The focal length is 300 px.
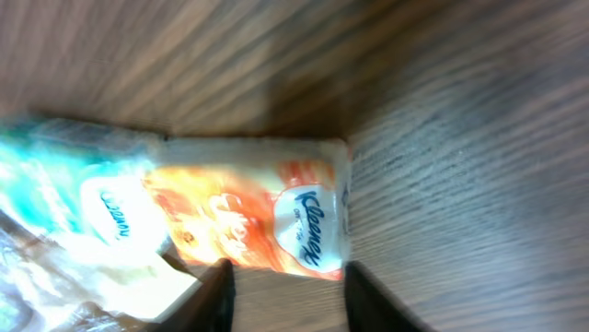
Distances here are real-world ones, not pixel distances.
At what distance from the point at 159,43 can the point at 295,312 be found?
0.163m

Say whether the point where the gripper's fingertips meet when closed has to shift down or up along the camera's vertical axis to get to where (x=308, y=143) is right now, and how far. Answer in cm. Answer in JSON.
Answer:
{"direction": "up", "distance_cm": 4.2}

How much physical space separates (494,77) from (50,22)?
15.3 centimetres

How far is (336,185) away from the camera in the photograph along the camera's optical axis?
0.091 meters

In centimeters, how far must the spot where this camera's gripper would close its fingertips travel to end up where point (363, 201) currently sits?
4.6

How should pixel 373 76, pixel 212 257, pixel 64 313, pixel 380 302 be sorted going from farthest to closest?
pixel 64 313 > pixel 212 257 > pixel 373 76 > pixel 380 302

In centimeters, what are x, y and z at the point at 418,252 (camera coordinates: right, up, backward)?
(5.6, -3.9, -13.2)

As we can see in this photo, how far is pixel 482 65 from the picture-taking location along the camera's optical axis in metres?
0.085

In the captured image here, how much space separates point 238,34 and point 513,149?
0.318 feet

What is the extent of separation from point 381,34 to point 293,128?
0.043 meters

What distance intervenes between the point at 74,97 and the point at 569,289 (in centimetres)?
22.4

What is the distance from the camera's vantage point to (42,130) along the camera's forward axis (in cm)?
13.0

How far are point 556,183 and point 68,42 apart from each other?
0.182 m

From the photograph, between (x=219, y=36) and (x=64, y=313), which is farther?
(x=64, y=313)

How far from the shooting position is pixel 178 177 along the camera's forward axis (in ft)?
0.339

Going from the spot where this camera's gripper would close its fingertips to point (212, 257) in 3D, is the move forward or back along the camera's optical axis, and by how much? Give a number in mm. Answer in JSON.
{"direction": "forward", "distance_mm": 22}

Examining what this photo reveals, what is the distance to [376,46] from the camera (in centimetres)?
8.9

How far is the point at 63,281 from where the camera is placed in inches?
6.76

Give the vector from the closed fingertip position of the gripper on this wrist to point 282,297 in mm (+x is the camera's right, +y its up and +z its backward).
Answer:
(-6, -44, -83)

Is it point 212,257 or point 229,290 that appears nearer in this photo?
point 229,290

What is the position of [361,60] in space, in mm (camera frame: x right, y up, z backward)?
(22, 32, -92)

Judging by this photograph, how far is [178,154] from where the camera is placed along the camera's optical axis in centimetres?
11.2

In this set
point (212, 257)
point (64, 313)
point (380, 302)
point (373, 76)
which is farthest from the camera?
point (64, 313)

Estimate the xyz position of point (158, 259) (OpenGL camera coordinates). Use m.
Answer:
(-0.079, -0.056, -0.176)

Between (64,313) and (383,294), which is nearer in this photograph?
(383,294)

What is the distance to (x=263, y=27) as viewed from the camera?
0.093 metres

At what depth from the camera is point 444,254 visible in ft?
0.424
